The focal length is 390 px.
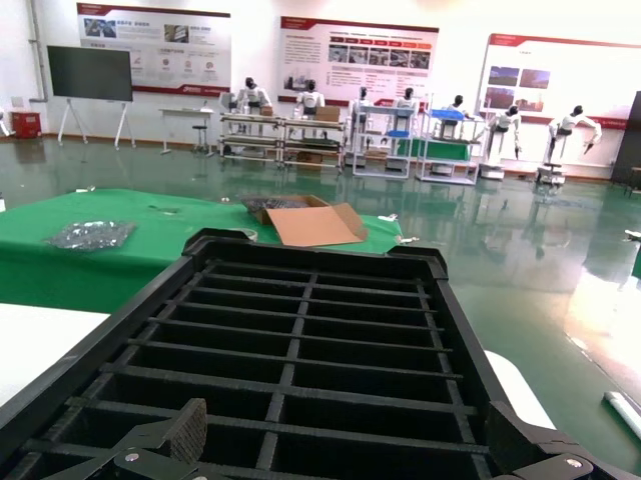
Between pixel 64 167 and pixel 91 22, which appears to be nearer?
pixel 64 167

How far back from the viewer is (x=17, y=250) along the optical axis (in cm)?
92.1

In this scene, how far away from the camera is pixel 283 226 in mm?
1112

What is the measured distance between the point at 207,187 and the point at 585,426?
4.282 m

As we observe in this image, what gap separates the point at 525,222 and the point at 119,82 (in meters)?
6.426

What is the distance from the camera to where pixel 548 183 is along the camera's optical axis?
6.260 m

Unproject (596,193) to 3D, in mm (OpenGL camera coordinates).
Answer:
(4508, 810, -6394)

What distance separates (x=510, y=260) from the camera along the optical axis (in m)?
3.649

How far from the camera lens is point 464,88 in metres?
6.408

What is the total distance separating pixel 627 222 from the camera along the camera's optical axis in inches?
206.85

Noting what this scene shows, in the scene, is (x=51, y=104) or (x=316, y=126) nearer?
(x=316, y=126)

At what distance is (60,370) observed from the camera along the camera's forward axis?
0.275m

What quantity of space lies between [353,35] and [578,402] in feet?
20.689

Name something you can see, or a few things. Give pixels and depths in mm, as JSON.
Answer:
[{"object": "container", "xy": [301, 350], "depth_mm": 378}]

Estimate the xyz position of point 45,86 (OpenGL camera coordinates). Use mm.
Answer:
(-4661, 2632, -6527)

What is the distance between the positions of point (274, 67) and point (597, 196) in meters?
5.765

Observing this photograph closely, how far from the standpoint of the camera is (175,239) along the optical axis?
1041 mm

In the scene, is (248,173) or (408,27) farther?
(408,27)
